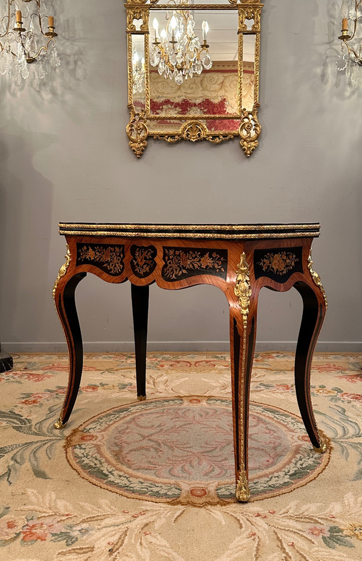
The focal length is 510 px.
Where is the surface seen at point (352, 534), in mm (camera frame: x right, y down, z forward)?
(516, 767, 1550)

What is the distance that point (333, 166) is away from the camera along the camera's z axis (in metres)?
3.78

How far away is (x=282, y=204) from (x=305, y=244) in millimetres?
1813

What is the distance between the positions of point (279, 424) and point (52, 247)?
2.21 m

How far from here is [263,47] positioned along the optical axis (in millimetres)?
3645

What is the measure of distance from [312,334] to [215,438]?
63 centimetres

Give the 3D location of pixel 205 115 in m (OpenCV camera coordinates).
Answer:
(0.17, -1.17, 3.64)

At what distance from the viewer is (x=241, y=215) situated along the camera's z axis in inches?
150

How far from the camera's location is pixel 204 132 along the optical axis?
3680mm

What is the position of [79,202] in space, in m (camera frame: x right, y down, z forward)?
(-0.75, -0.57, 3.79)

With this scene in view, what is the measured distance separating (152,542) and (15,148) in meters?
3.05

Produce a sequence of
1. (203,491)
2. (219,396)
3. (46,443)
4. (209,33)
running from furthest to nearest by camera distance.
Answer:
(209,33)
(219,396)
(46,443)
(203,491)

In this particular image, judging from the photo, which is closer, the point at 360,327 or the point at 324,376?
the point at 324,376

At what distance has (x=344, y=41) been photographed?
11.9 feet

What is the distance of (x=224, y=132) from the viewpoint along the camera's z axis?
12.0 feet

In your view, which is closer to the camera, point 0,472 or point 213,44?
point 0,472

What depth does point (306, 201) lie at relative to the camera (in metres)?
3.79

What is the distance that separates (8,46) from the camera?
3.61m

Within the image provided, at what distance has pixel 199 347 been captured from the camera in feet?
12.7

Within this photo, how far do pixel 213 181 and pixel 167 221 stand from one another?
447mm

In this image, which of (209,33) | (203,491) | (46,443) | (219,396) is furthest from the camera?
(209,33)

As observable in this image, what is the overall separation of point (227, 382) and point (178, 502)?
140 cm

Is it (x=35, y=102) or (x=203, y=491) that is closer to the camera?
(x=203, y=491)
